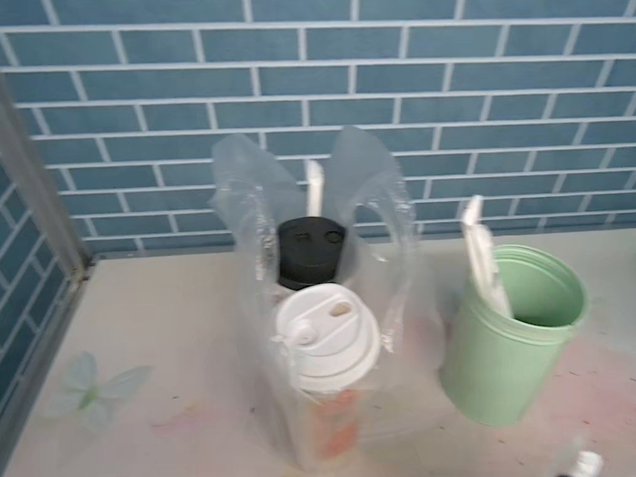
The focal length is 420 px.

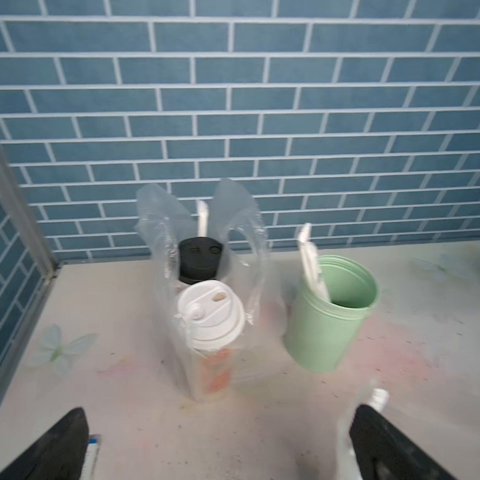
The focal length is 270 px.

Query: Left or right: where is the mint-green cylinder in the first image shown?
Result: right
